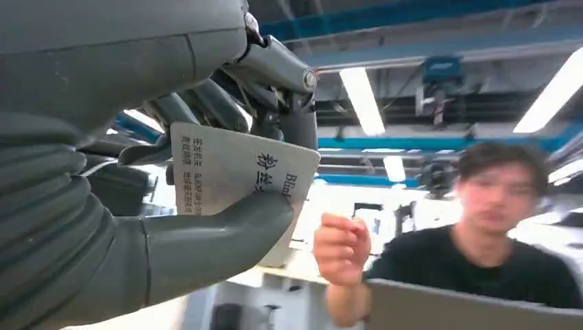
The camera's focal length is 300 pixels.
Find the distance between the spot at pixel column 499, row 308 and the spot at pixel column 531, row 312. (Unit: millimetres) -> about 19 millimetres
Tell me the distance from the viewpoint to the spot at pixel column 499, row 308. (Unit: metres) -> about 0.209 metres
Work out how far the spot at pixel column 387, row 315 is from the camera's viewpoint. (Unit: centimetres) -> about 23.4 centimetres
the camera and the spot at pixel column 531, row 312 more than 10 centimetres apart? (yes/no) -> yes
